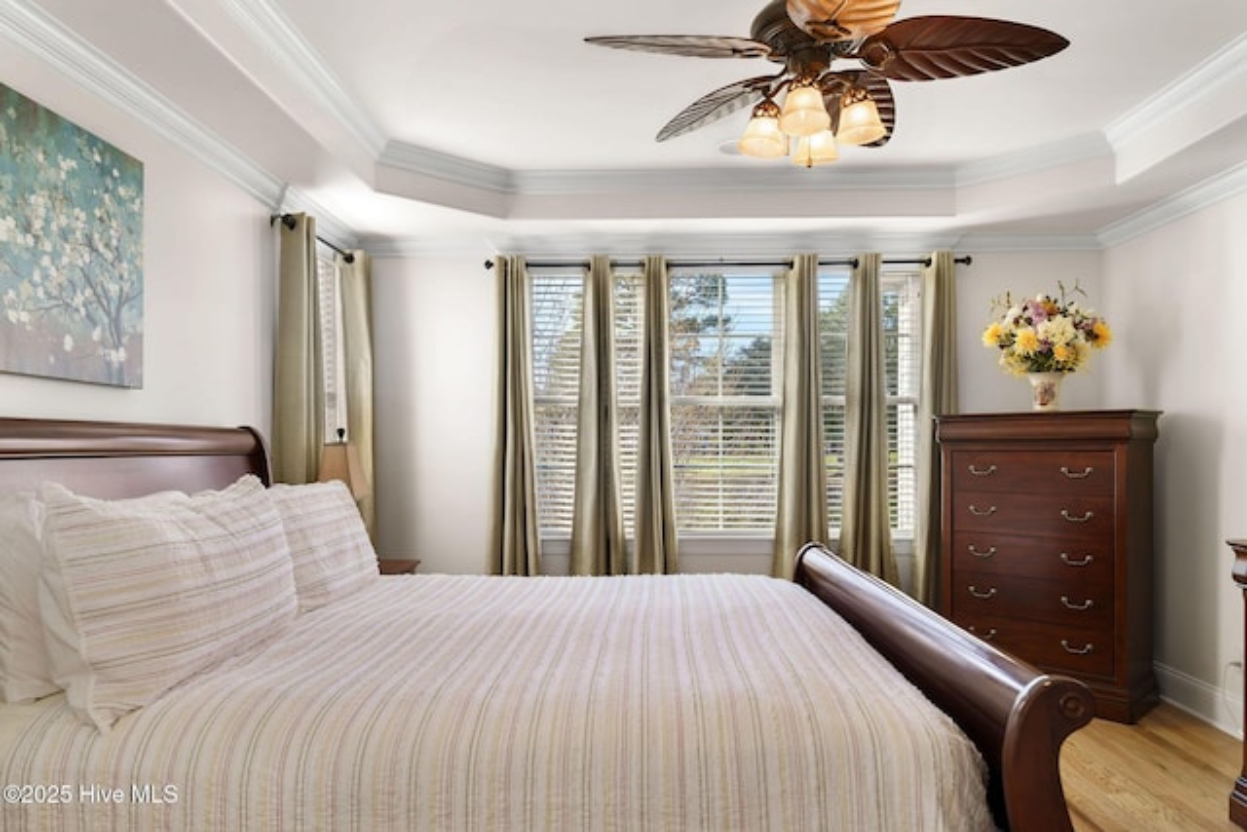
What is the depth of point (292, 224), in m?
3.56
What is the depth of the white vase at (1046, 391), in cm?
379.7
